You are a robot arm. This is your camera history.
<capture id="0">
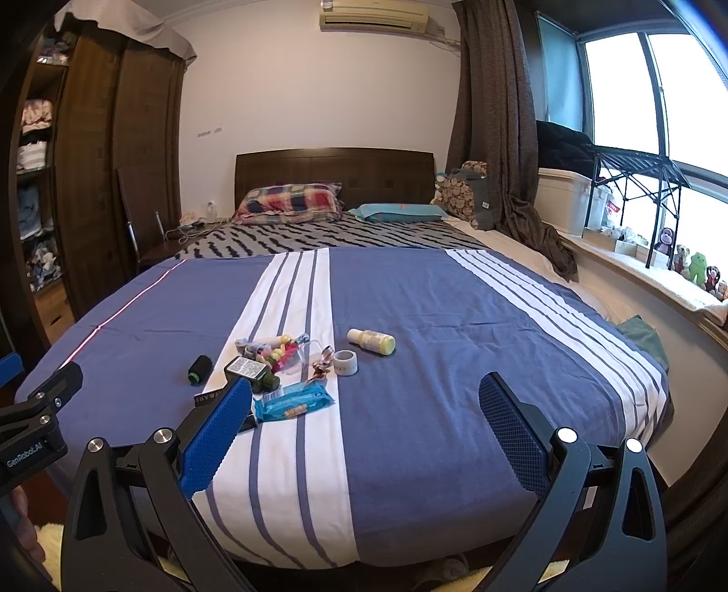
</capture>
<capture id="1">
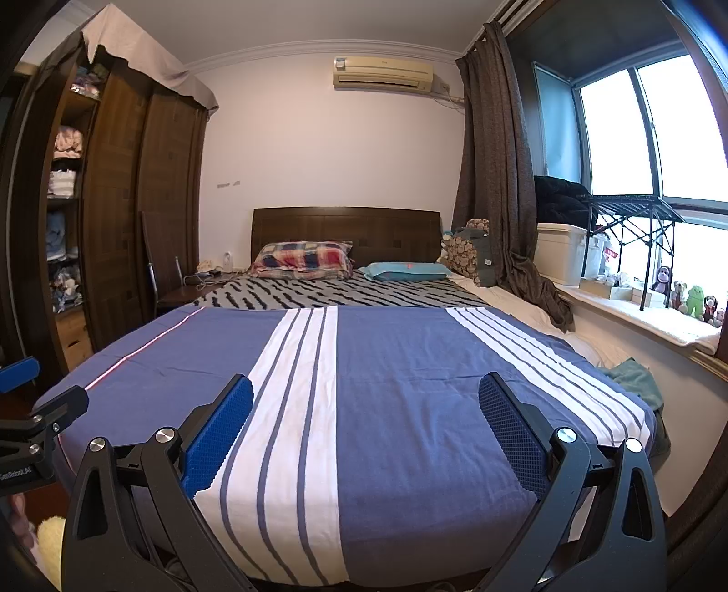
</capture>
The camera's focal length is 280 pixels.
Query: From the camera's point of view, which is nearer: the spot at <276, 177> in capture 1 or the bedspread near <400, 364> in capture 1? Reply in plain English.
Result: Of the spot at <276, 177> in capture 1 and the bedspread near <400, 364> in capture 1, nearest the camera position is the bedspread near <400, 364> in capture 1.
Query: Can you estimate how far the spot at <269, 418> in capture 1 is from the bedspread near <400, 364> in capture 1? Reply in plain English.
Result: The distance of the bedspread near <400, 364> in capture 1 from the spot at <269, 418> in capture 1 is about 0.34 metres.
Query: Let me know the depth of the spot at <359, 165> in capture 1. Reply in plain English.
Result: The camera depth at the spot at <359, 165> in capture 1 is 2.03 metres.
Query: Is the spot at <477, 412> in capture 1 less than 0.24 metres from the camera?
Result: no
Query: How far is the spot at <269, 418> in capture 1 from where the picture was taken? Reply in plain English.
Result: Seen from the camera, the spot at <269, 418> in capture 1 lies at a depth of 0.44 metres.
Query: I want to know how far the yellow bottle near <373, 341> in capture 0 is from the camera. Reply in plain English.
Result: The depth of the yellow bottle near <373, 341> in capture 0 is 0.43 metres.
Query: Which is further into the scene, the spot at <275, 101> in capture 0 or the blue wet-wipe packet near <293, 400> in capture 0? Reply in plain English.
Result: Of the pair the spot at <275, 101> in capture 0 and the blue wet-wipe packet near <293, 400> in capture 0, the one farther out is the spot at <275, 101> in capture 0.
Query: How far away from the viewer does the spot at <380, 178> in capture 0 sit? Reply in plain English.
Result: In camera coordinates, the spot at <380, 178> in capture 0 has a depth of 1.89 metres.
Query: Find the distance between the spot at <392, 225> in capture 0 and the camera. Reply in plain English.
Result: The distance between the lens and the spot at <392, 225> in capture 0 is 1.53 metres.
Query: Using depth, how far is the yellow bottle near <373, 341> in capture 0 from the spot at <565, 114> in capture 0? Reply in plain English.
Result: Taking depth into account, the yellow bottle near <373, 341> in capture 0 and the spot at <565, 114> in capture 0 are 2.03 metres apart.
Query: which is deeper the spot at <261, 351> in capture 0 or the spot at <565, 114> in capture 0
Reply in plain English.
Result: Between the spot at <261, 351> in capture 0 and the spot at <565, 114> in capture 0, the object deeper in the scene is the spot at <565, 114> in capture 0.
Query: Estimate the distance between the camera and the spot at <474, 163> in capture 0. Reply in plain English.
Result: The distance from the camera to the spot at <474, 163> in capture 0 is 1.66 metres.
